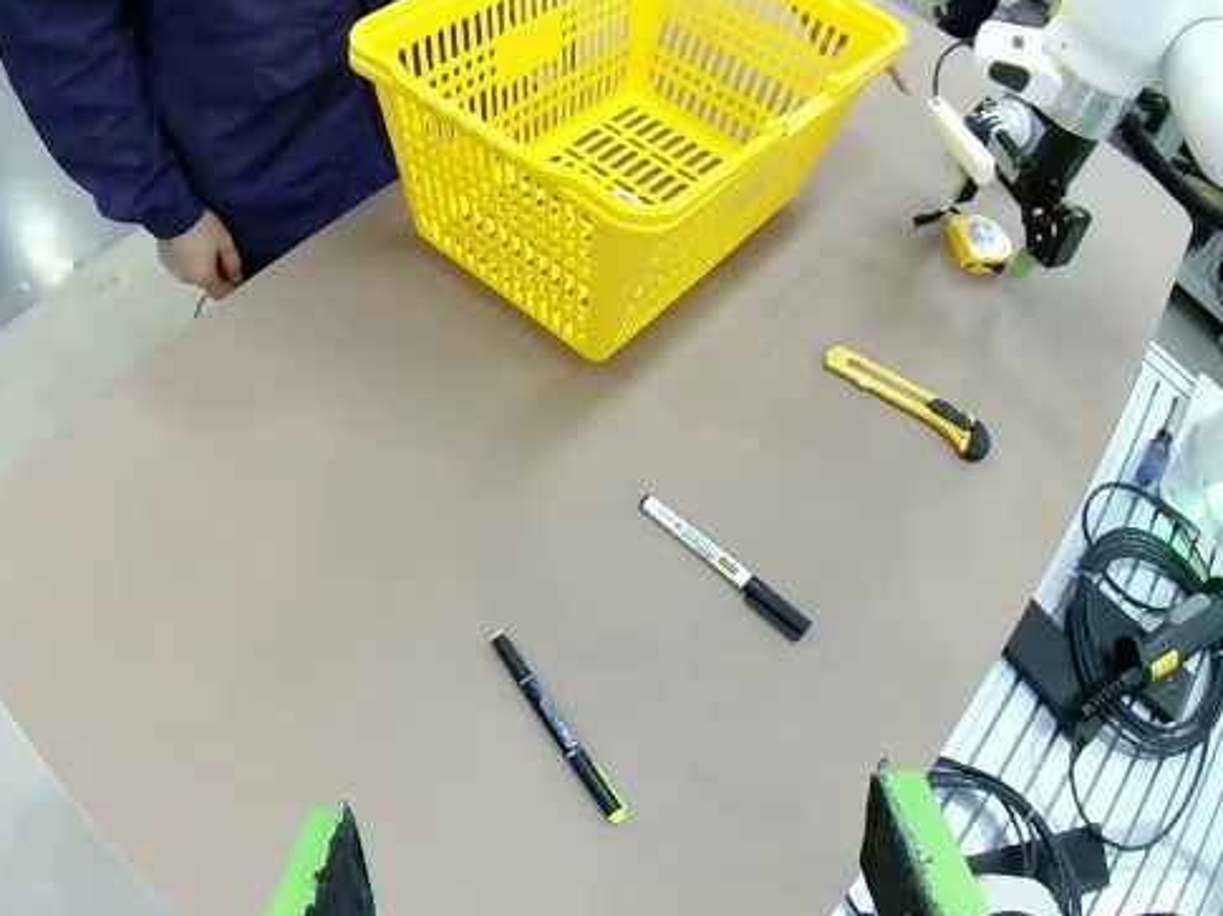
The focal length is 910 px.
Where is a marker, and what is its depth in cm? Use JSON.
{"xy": [762, 596], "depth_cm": 57.4}
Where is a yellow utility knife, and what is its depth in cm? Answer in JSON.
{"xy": [969, 437], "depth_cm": 64.4}
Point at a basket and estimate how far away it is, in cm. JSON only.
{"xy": [611, 102], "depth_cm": 77.1}
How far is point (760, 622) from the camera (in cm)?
57.5
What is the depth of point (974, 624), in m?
0.590
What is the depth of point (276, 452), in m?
0.596
